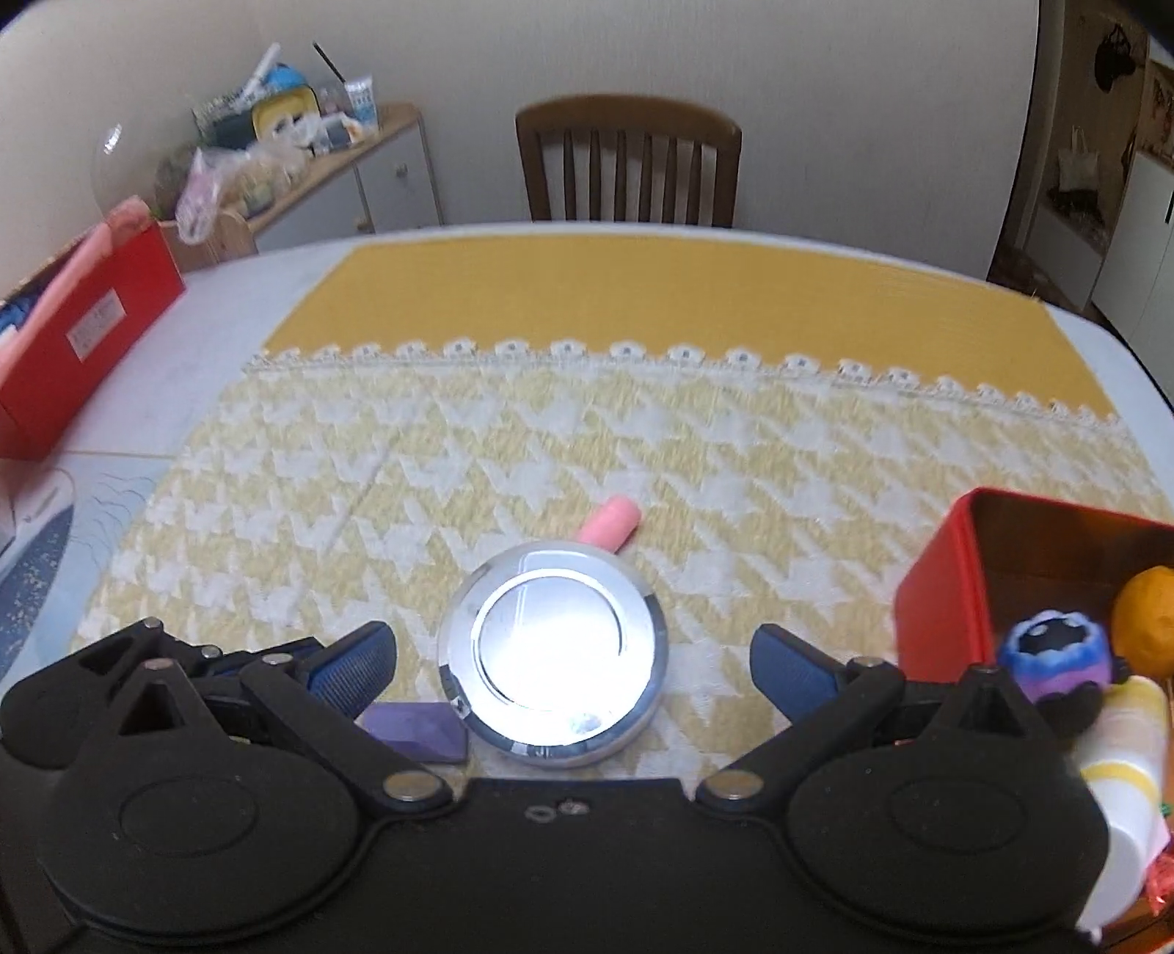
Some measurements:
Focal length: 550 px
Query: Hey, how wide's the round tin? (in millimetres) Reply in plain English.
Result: From the image, the width of the round tin is estimated at 76 millimeters.
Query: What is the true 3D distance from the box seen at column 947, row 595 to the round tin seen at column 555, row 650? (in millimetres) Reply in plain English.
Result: Measured point to point, the box and the round tin are 136 millimeters apart.
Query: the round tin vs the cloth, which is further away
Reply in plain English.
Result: Of the two, the round tin and the cloth, the farther is the cloth.
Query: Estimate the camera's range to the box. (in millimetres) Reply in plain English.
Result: As far as I can tell, the box is 155 millimeters from the camera.
